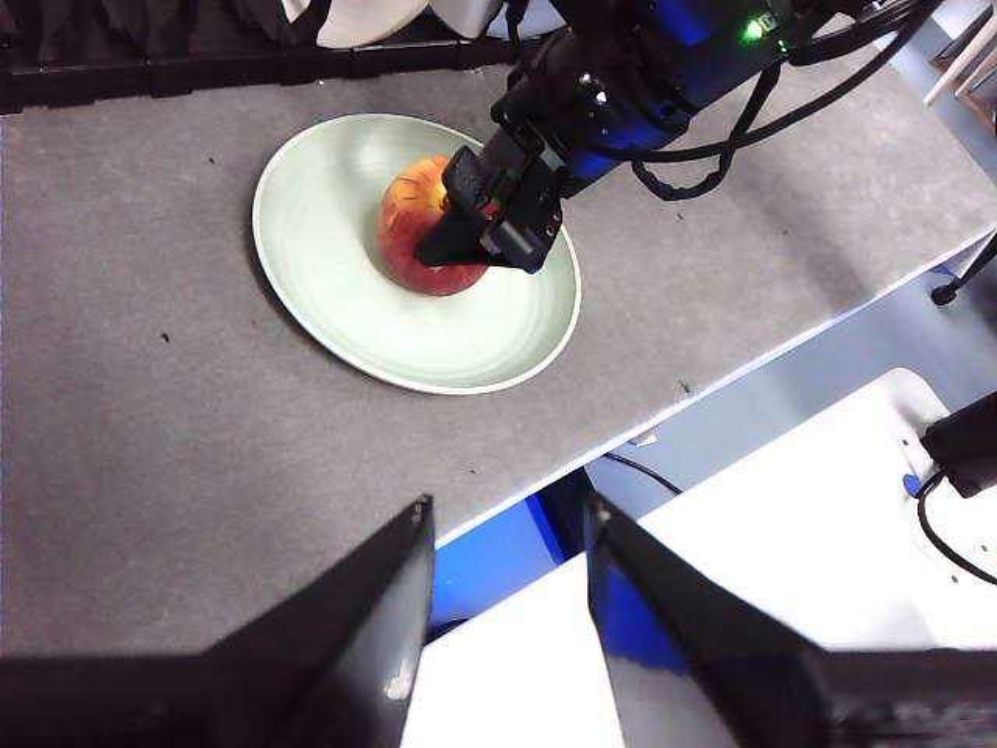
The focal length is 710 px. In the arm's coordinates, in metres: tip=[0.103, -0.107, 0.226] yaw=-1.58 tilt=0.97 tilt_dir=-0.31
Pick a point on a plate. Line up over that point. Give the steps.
Plate: pixel (483, 338)
Where the gripper would land: (309, 689)
Offset right in the picture ≈ 0.074 m
Offset up in the picture ≈ 0.198 m
Picture right, in the arm's axes = (cos(yaw), sin(yaw)) = (cos(-1.58), sin(-1.58)) = (-0.009, -1.000)
Picture up, in the arm's axes = (-sin(yaw), cos(yaw)) = (1.000, -0.009)
Move = offset right × picture right + offset up × picture up = 0.074 × (-0.009, -1.000) + 0.198 × (1.000, -0.009) = (0.197, -0.076) m
Goal = tip + move = (0.103, -0.107) + (0.197, -0.076) = (0.300, -0.183) m
Distance to move = √(0.197² + (-0.076)²) = 0.211 m
Lined up already (within 0.02 m)? 0.211 ≥ 0.02, so no
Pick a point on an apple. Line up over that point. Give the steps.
Apple: pixel (413, 203)
Where the gripper would land: (309, 689)
Offset right in the picture ≈ 0.011 m
Offset up in the picture ≈ 0.231 m
Picture right, in the arm's axes = (cos(yaw), sin(yaw)) = (cos(-1.58), sin(-1.58)) = (-0.009, -1.000)
Picture up, in the arm's axes = (-sin(yaw), cos(yaw)) = (1.000, -0.009)
Move = offset right × picture right + offset up × picture up = 0.011 × (-0.009, -1.000) + 0.231 × (1.000, -0.009) = (0.231, -0.013) m
Goal = tip + move = (0.103, -0.107) + (0.231, -0.013) = (0.334, -0.120) m
Distance to move = √(0.231² + (-0.013)²) = 0.231 m
Lined up already (within 0.02 m)? 0.231 ≥ 0.02, so no
